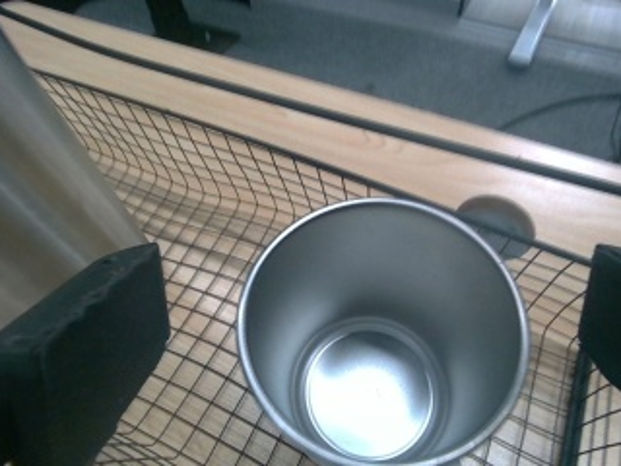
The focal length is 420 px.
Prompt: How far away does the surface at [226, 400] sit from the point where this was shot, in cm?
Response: It's about 21.5 centimetres away.

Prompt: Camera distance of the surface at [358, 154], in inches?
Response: Close to 12.0 inches.

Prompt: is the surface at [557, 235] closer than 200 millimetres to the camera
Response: no

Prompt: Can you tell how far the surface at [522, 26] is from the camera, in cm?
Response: Maybe 146.6 centimetres.

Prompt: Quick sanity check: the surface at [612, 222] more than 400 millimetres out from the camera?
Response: no

